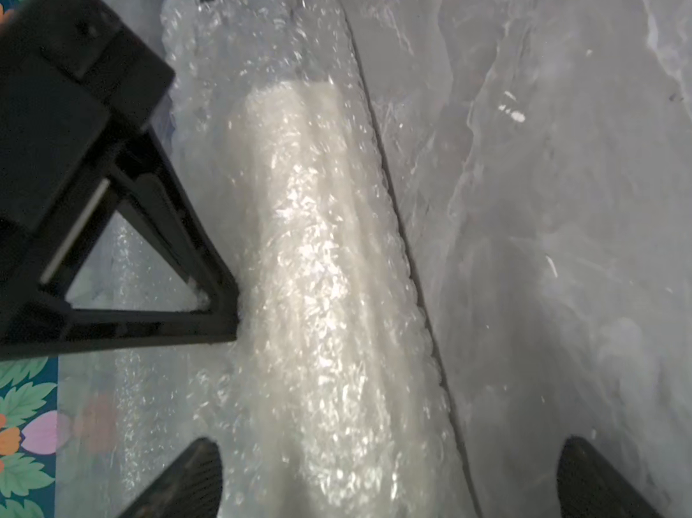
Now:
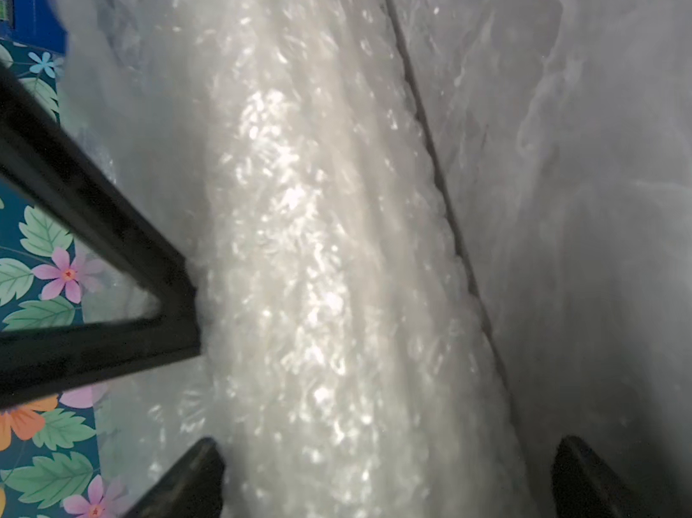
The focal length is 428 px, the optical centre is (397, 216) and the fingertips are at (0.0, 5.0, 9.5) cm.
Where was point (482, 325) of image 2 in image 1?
[426, 323]
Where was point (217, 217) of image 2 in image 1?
[267, 240]
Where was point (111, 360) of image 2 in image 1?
[185, 332]
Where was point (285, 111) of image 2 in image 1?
[317, 179]
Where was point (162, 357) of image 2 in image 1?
[209, 337]
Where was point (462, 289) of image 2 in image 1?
[414, 299]
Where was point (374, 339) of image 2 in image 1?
[365, 312]
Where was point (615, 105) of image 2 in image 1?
[499, 192]
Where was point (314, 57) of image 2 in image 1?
[334, 150]
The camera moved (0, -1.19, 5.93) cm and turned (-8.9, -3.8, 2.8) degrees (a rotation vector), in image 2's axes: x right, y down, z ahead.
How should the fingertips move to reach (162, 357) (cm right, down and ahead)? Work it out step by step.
Same point in image 1: (209, 337)
Lens distortion: small
Without the rotation = (209, 337) rotated by (8.9, 3.8, -2.8) degrees = (251, 273)
Parallax in x = 251 - 162 = 89 px
Pixels from centre = 251 - 397 = -146 px
Depth = (focal length * move right - pixels from centre * move ahead) / parallax = (428 * 0 - (-146) * 5.93) / 89 = (0 - (-865.78)) / 89 = 865.78 / 89 = 9.7 cm
Right of the camera: about -5.3 cm
Down from the camera: about 3.0 cm
From the fingertips = (right, down, depth) - fingertips = (-5.3, 3.0, 9.7) - (0.0, 5.0, 9.5) = (-5.3, -2.0, 0.2) cm
Between the fingers? no
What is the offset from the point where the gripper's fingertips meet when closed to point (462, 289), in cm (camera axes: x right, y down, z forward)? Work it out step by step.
Same point in image 1: (414, 299)
Lens distortion: small, but non-square pixels can throw off triangulation
Depth by eye: about 11.3 cm
Right of the camera = (x - centre x) * depth / focal length = (462 - 397) * 11.3 / 428 = 1.7 cm
Down from the camera = (y - centre y) * depth / focal length = (289 - 216) * 11.3 / 428 = 1.9 cm
From the fingertips = (right, down, depth) - fingertips = (1.7, 1.9, 11.3) - (0.0, 5.0, 9.5) = (1.7, -3.1, 1.8) cm
Between the fingers? no
